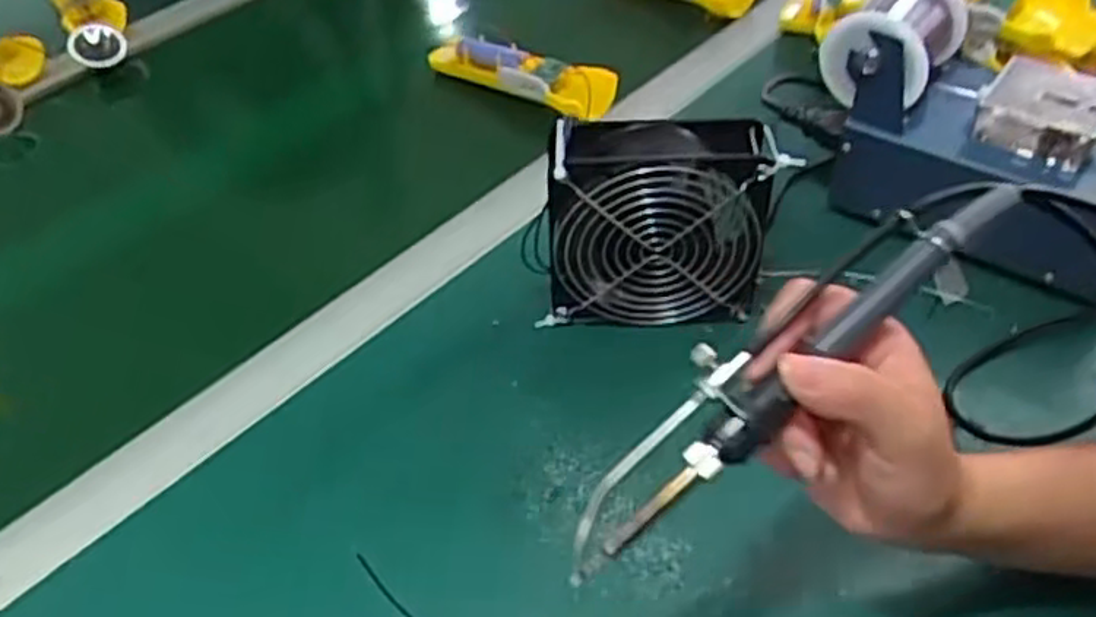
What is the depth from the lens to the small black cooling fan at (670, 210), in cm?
54.5
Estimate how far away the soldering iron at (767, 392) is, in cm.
34.2
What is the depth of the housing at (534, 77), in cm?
75.9
